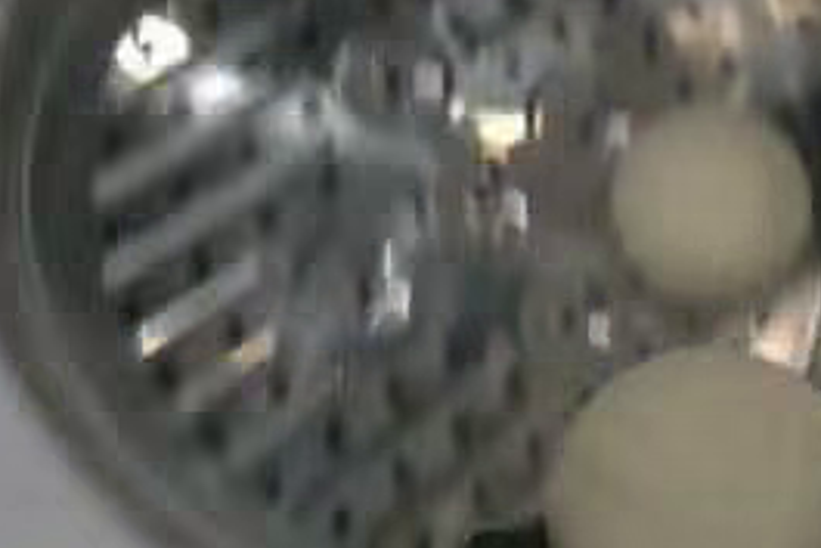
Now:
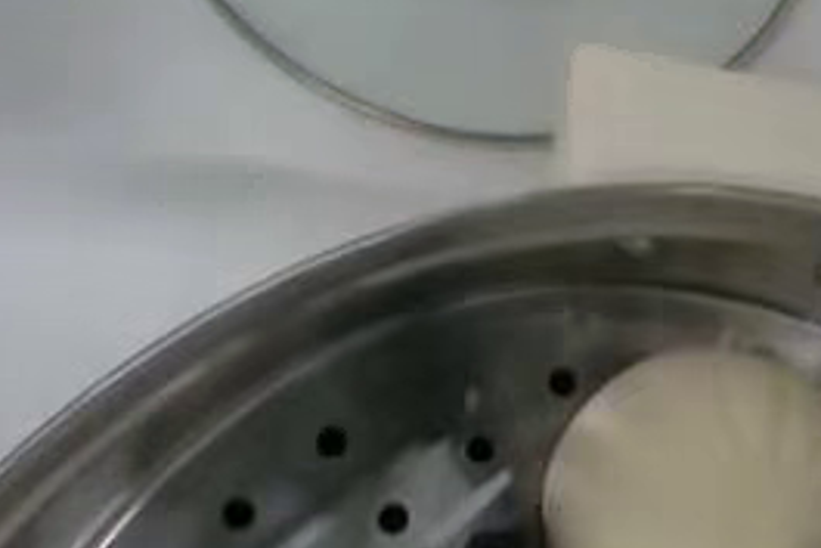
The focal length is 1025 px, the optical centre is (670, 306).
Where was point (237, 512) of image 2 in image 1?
out of view
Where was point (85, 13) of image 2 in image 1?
out of view
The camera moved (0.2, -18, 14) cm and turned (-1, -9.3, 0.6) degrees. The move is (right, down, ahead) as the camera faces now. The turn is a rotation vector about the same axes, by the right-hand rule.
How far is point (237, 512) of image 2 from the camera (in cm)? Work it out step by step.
Match in image 1: out of view, so can't triangulate
Estimated depth ≈ 22.0 cm
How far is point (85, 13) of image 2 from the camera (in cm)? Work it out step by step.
Match in image 1: out of view, so can't triangulate
Estimated depth ≈ 37.2 cm
